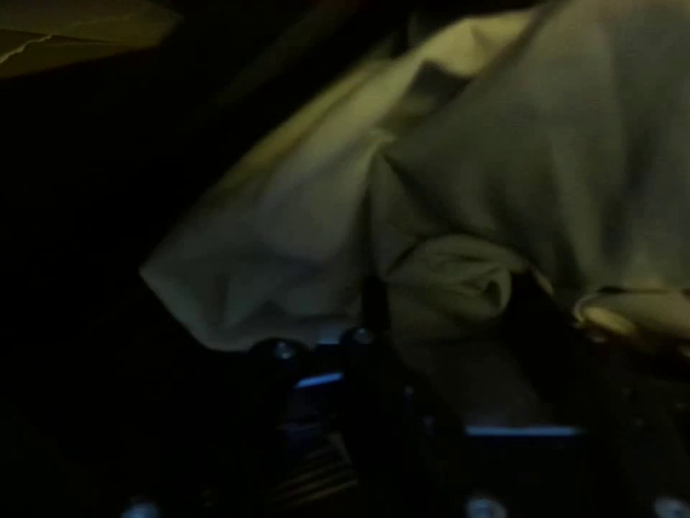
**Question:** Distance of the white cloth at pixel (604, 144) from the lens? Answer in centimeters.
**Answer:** 11.4 centimeters

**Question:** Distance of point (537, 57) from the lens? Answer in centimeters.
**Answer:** 11.2 centimeters

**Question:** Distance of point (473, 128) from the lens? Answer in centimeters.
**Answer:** 12.0 centimeters

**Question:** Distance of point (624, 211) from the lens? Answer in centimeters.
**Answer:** 11.7 centimeters

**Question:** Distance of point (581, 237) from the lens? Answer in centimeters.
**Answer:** 12.2 centimeters

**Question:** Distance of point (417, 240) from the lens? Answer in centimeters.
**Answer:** 13.5 centimeters

